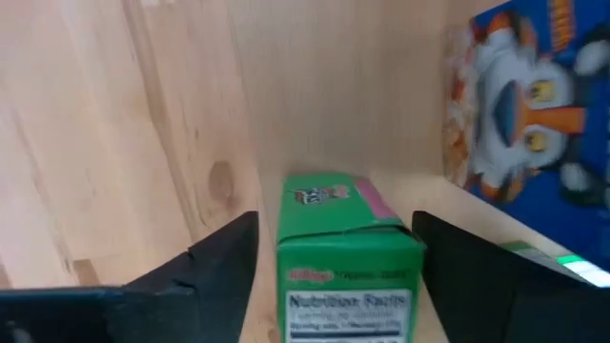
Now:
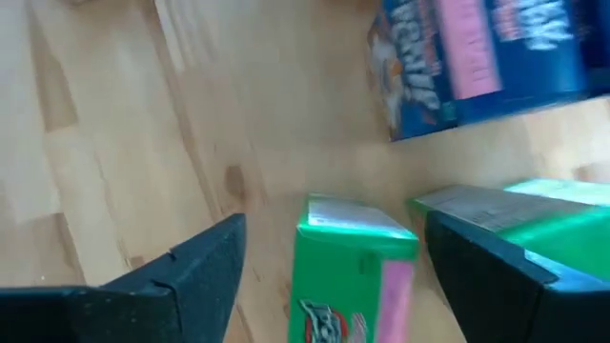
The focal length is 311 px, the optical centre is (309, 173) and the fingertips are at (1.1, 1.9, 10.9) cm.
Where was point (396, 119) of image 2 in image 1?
[503, 182]
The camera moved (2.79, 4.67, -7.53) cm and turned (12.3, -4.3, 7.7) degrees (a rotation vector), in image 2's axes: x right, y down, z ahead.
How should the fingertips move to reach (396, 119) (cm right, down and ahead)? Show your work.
Same point in image 1: (503, 182)
Lens distortion: small
With the camera's turn undone = (503, 182) rotated by (-12.3, 4.3, -7.7) degrees = (546, 222)
Shift in x = 546 - 396 = 150 px
Pixels from centre = 546 - 309 = 237 px
Depth = (focal length × move right - pixels from centre × move ahead) / shift = (311 × 2.79 - 237 × (-7.53)) / 150 = (867.69 - (-1784.61)) / 150 = 2652.3 / 150 = 17.7 cm
Right of the camera = (x - centre x) × depth / focal length = (396 - 309) × 17.7 / 311 = 5.0 cm
Down from the camera = (y - centre y) × depth / focal length = (119 - 173) × 17.7 / 311 = -3.1 cm
From the fingertips = (right, down, depth) - fingertips = (5.0, -3.1, 17.7) - (1.1, 1.9, 10.9) = (3.9, -5.0, 6.8) cm
Between the fingers? no
